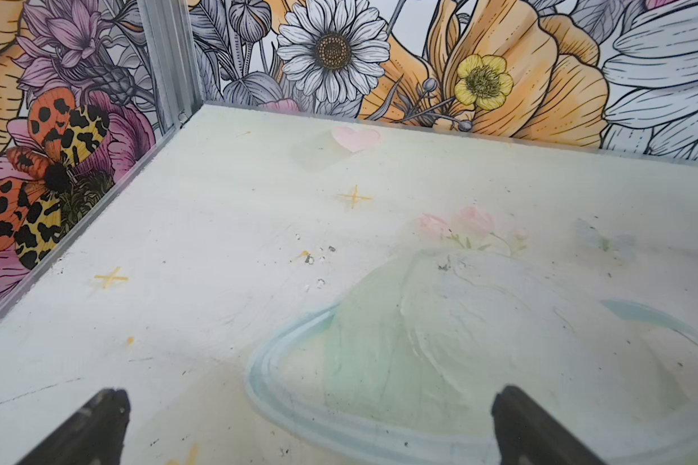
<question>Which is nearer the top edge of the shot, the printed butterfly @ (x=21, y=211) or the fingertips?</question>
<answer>the printed butterfly @ (x=21, y=211)</answer>
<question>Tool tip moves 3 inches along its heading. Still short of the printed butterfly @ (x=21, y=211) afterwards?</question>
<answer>yes</answer>
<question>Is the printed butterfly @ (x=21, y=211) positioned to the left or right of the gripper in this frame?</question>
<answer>left</answer>
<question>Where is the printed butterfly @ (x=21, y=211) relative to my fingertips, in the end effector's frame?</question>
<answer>9.1 inches to the left, 2.5 inches down, 8.4 inches forward</answer>
